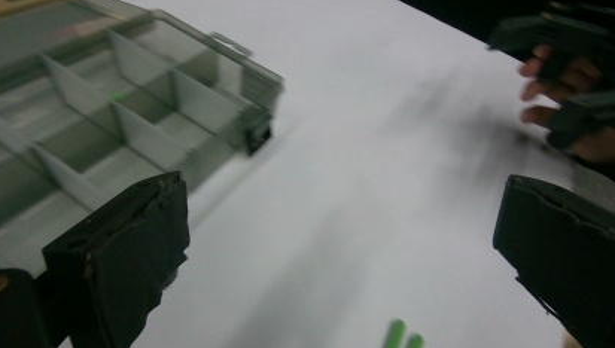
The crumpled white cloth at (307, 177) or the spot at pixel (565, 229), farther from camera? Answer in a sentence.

I'd need a view that shows the crumpled white cloth, and this one doesn't.

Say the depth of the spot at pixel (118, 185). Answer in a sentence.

The spot at pixel (118, 185) sits about 21.2 cm away.

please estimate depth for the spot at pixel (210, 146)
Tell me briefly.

20.2 cm.

